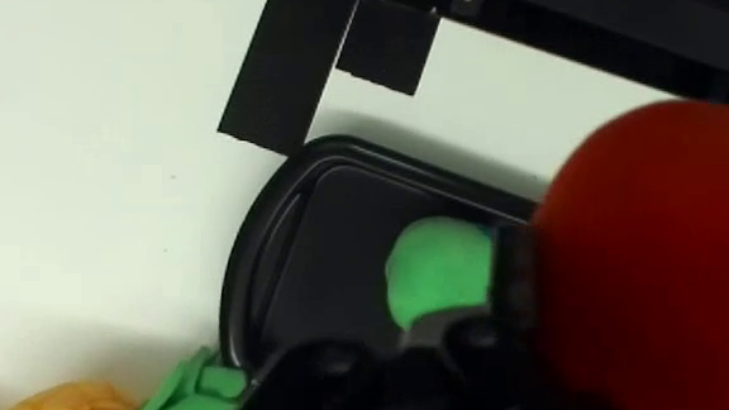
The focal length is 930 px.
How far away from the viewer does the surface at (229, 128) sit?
Approximately 56.9 centimetres

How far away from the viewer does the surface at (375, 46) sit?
Approximately 56.0 centimetres

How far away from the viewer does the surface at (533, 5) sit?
Approximately 59.5 centimetres

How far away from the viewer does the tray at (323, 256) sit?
Approximately 56.2 centimetres

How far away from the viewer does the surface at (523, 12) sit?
Approximately 60.5 centimetres

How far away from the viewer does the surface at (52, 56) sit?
Approximately 57.9 centimetres

